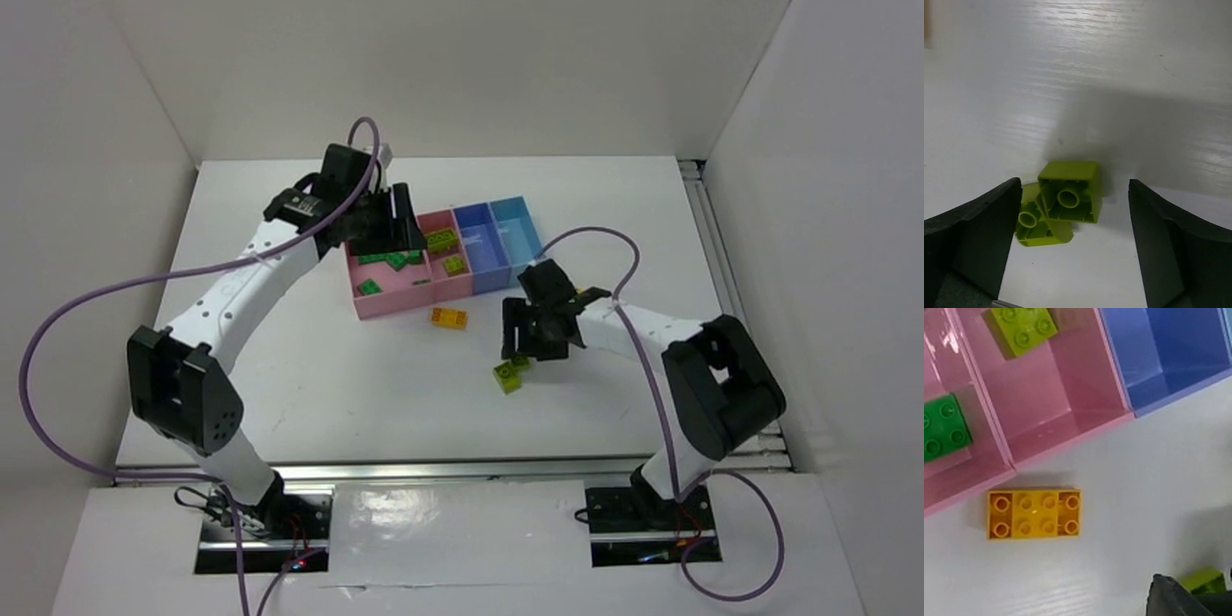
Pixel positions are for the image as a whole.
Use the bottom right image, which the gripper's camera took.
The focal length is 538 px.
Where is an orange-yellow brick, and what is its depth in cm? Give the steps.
Position in the image: (1033, 512)
Endpoints: (985, 514), (1079, 514)
Size in pixels = 1079 - 985 = 94 px
Real size ≈ 6.3 cm
Distance = focal length * real size / size in pixels = 538 * 6.3 / 94 = 36.1 cm
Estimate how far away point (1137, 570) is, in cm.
40.1
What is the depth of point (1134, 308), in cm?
35.7
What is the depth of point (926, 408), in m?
0.30
